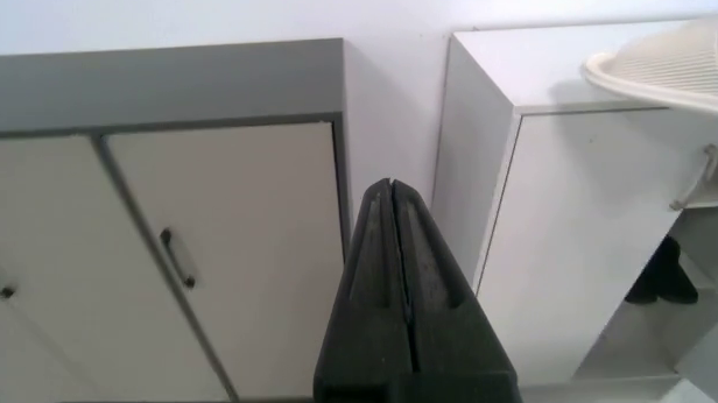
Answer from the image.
The spot at pixel column 248, row 237 — depth?
=> 0.483 meters
Estimate the camera's range to the spot at pixel column 698, row 316.
=> 0.727 meters
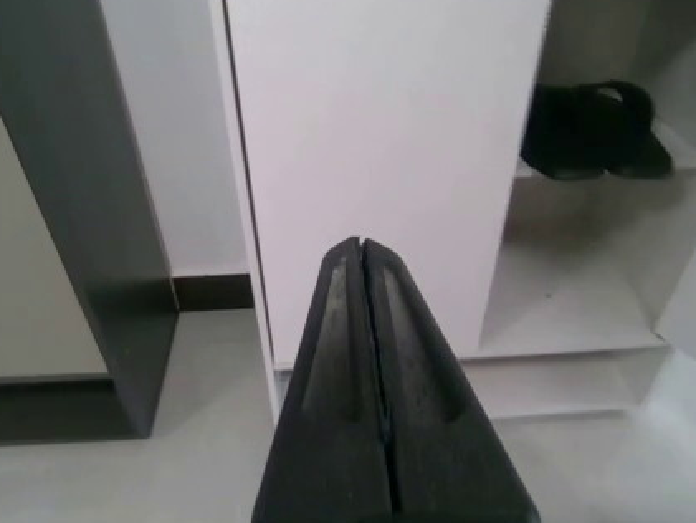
The spot at pixel column 25, row 470 — depth?
=> 0.678 meters
Estimate the camera's range to the spot at pixel column 133, row 189.
=> 0.719 meters
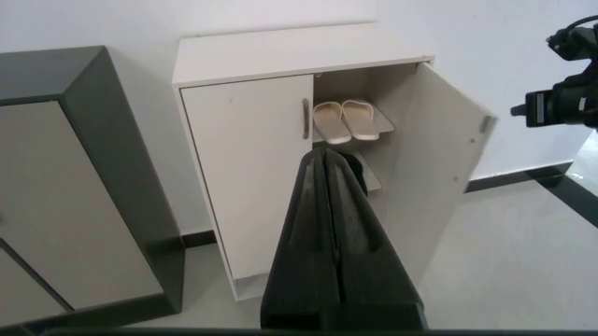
The spot at pixel column 562, row 22 — depth?
=> 0.960 meters
Estimate the camera's range to the spot at pixel column 557, row 187.
=> 1.548 meters
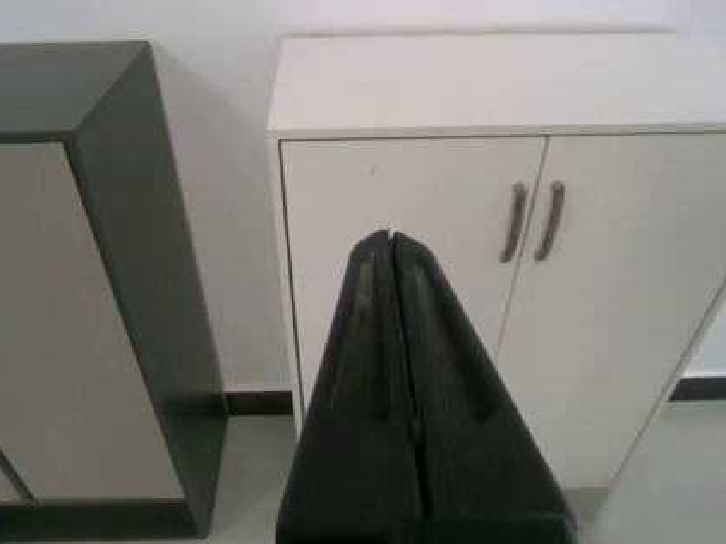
The spot at pixel column 117, row 441 — depth?
=> 0.772 meters
Estimate the camera's range to the spot at pixel column 474, row 2.
=> 0.705 meters
